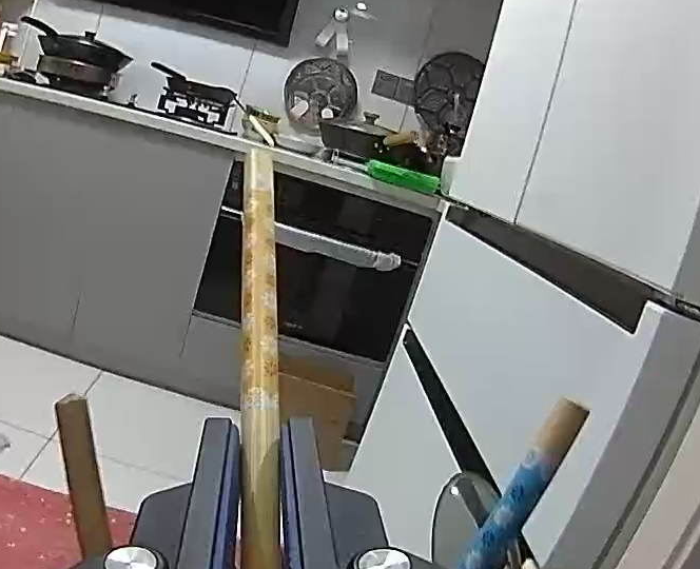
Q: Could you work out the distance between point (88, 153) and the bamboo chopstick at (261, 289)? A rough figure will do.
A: 6 ft.
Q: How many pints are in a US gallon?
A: There are 8 US pints in a US gallon.
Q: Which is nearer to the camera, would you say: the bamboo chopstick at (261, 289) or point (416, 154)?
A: The bamboo chopstick at (261, 289).
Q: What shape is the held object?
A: Long, straight and thin
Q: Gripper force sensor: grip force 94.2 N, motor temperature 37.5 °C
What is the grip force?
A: The grip force is 94.2 N.
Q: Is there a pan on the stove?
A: Yes, there is a pan on the stove.
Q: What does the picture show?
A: A gripper holds a patterned stick upright in a kitchen with grey cabinets, a built-in oven and pans on the counter.
